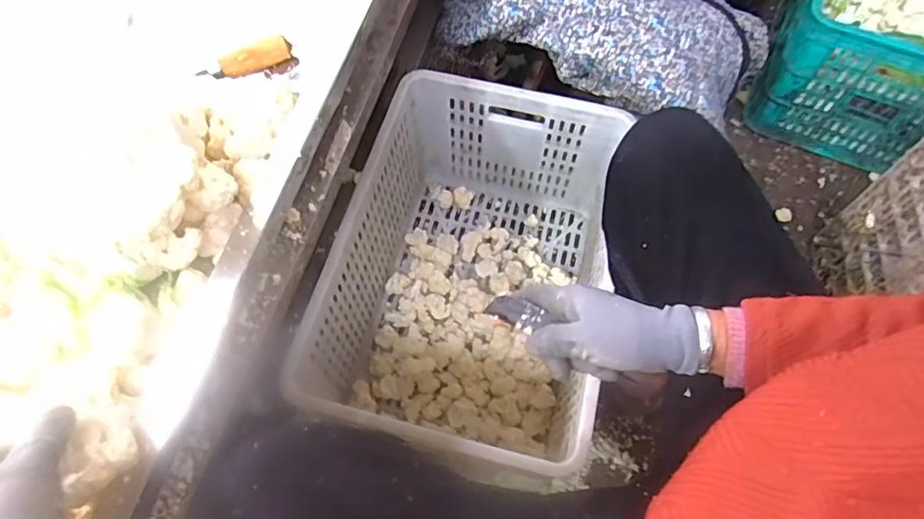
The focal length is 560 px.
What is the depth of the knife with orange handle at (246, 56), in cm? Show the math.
Opposite edges: (194, 75), (292, 48)
True size ≈ 12.4 cm
Size in the image = sqrt((292 - 194)^2 + (75 - 48)^2) = 102 px
Depth = focal length * true size / size in the image = 560 * 12.4 / 102 = 68.1 cm
